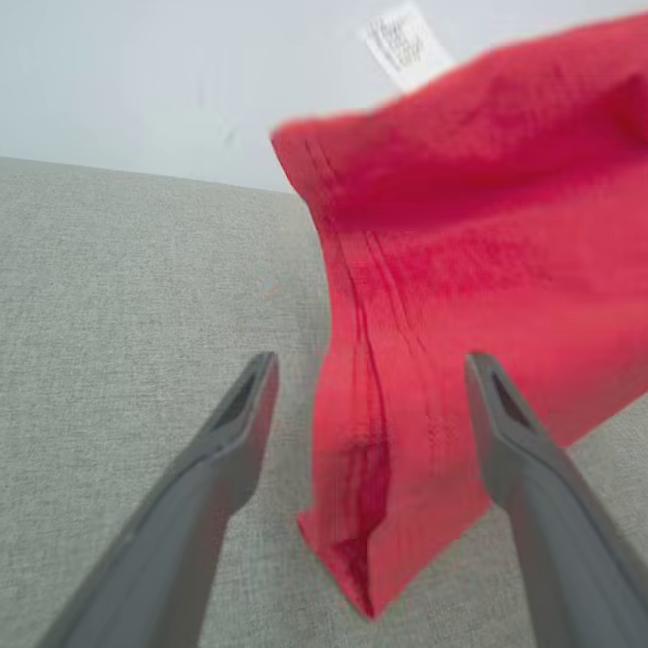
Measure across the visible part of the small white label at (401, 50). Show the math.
Real size: about 6.9 cm
Opposite edges: (379, 66), (431, 30)
Apparent size = sqrt((431 - 379)^2 + (66 - 30)^2) = 63 px
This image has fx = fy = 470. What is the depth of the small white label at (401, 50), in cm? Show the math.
Depth = focal length * real size / apparent size = 470 * 6.9 / 63 = 51.5 cm
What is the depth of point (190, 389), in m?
0.211
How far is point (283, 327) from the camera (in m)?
0.260
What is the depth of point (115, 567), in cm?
6.0
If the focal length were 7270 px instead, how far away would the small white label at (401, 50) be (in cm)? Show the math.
Depth = focal length * real size / apparent size = 7270 * 6.9 / 63 = 796.2 cm
